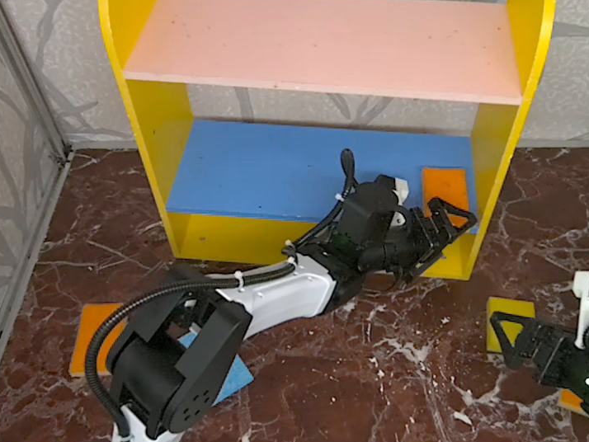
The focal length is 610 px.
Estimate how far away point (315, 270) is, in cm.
70.1
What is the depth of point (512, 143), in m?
0.78
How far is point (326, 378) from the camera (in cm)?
92.5
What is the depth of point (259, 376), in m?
0.93
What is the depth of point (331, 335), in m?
0.97
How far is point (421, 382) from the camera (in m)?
0.92
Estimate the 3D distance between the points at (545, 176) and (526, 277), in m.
0.25
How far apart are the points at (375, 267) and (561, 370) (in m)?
0.25
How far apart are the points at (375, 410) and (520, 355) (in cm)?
28.1
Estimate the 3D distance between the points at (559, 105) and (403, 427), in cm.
71.8
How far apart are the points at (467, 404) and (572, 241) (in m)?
0.38
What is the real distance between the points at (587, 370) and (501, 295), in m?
0.35
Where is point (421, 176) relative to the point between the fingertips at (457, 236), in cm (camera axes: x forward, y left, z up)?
8.7, 4.0, 9.3
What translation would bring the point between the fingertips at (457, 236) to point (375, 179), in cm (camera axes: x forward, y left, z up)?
0.7, 12.1, 8.5
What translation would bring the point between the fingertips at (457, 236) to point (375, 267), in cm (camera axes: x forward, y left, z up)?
-10.1, 13.0, -3.5
